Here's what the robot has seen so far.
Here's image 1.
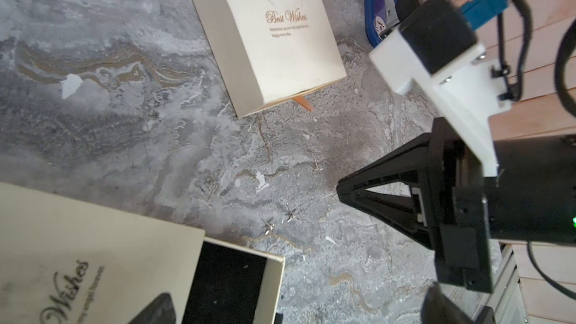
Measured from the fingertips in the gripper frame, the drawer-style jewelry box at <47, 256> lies 8.6cm left, 1.6cm up and 0.4cm forward.
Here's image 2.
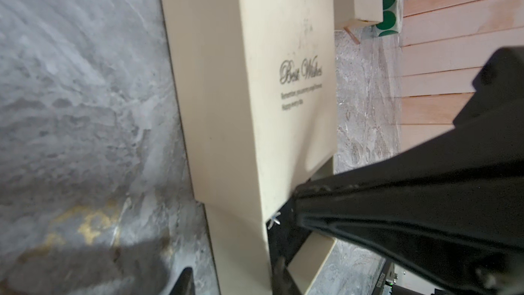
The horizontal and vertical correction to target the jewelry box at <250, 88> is 0.5cm right and 6.5cm up.
